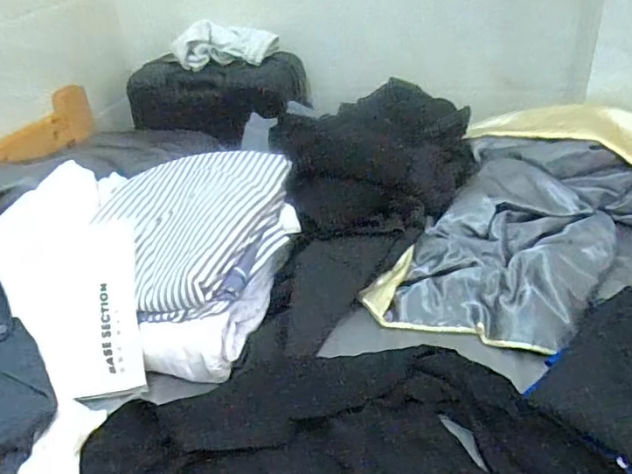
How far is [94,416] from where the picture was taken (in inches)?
27.69

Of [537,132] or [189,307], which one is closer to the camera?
[189,307]

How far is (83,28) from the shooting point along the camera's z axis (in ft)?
5.021

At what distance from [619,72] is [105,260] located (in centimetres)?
109.1

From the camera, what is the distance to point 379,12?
1.607 m

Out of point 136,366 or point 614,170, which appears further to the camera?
point 614,170

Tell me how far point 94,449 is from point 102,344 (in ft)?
0.515

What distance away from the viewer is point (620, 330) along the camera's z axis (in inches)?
28.42

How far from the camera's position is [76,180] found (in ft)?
3.151

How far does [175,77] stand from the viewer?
4.886 ft

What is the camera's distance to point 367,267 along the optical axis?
0.923m

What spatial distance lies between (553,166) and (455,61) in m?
0.629

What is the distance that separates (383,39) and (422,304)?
3.357ft

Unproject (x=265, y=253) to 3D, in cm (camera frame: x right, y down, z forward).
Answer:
(-7.9, 2.6, 84.5)

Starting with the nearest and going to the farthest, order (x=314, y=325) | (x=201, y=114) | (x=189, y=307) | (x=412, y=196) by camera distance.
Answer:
(x=189, y=307) < (x=314, y=325) < (x=412, y=196) < (x=201, y=114)

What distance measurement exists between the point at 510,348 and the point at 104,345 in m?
0.586

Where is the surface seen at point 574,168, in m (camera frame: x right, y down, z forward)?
(0.496, -0.131, 1.055)

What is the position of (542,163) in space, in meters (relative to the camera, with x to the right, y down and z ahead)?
(0.441, -0.142, 1.072)

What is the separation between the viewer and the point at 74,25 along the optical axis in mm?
1508

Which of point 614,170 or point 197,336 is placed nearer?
point 197,336

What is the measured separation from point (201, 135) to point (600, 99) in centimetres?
97.1

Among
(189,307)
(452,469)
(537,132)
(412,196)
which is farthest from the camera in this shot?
(537,132)

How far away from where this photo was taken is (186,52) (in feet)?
4.728
